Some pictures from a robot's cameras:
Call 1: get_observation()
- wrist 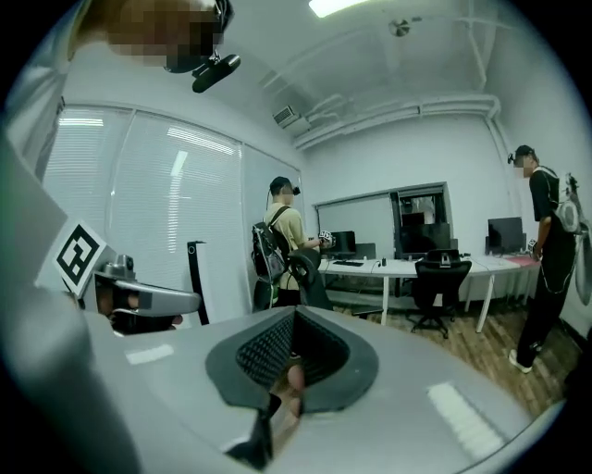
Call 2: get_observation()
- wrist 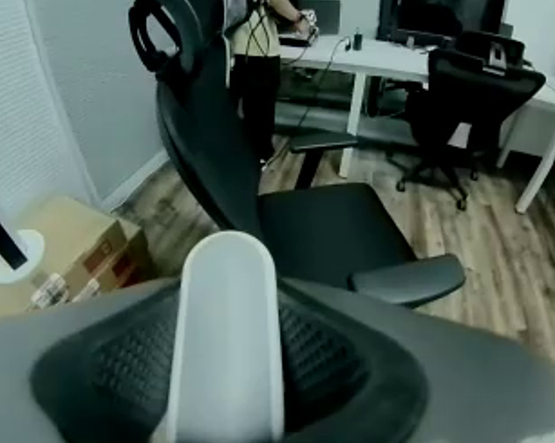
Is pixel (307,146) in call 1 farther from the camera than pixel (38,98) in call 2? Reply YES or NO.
YES
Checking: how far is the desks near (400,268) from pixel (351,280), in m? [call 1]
approximately 1.65 meters
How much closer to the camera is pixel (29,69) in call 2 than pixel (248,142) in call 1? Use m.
0.80 meters
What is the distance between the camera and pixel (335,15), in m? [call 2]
approximately 1.44 meters
